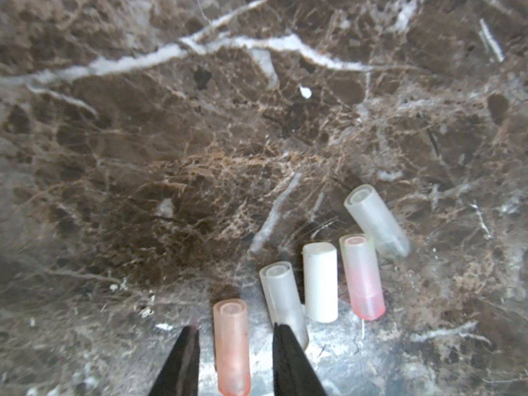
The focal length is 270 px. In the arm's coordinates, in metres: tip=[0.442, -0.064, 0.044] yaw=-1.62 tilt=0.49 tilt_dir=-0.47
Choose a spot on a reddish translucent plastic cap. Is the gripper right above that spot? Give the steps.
Reddish translucent plastic cap: at (231, 347)
Where the gripper would land: (227, 316)
Gap right in the picture ≈ 0.002 m
Gap up in the picture ≈ -0.013 m
Picture right, in the arm's axes = (cos(yaw), sin(yaw)) = (cos(-1.62), sin(-1.62)) = (-0.049, -0.999)
Picture up, in the arm's axes = (-sin(yaw), cos(yaw)) = (0.999, -0.049)
Move = gap right × picture right + gap up × picture up = 0.002 × (-0.049, -0.999) + (-0.013) × (0.999, -0.049) = (-0.013, -0.001) m
New position = tip + move = (0.442, -0.064) + (-0.013, -0.001) = (0.429, -0.065) m
Distance to move = √((-0.013)² + (-0.001)²) = 0.013 m
Lined up (within 0.02 m)? 0.013 < 0.02, so yes
